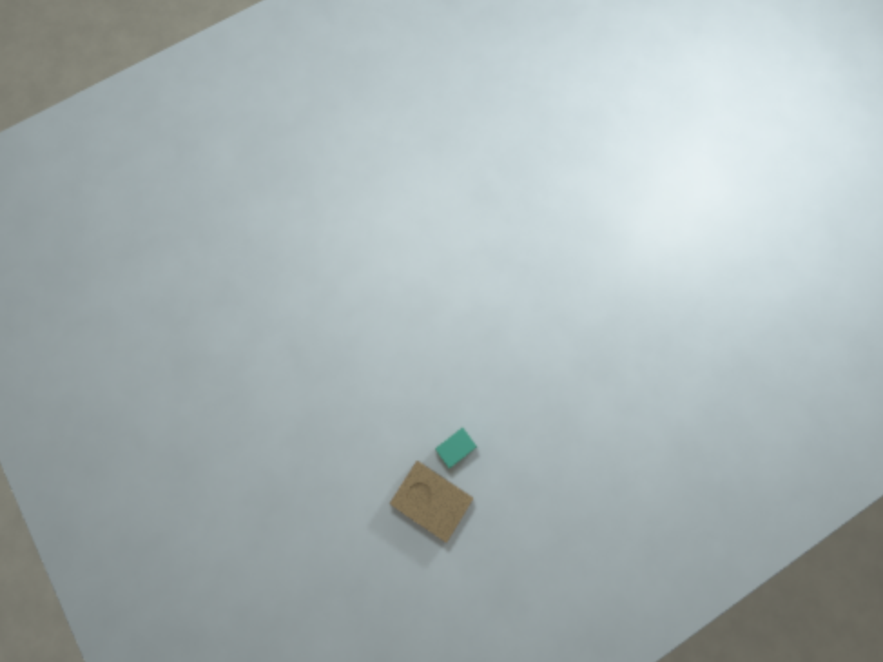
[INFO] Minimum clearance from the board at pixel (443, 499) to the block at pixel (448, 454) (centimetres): 1.2
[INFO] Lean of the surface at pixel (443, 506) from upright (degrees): 90
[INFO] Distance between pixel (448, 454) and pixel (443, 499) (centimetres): 4.7
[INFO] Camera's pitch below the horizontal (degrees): 78
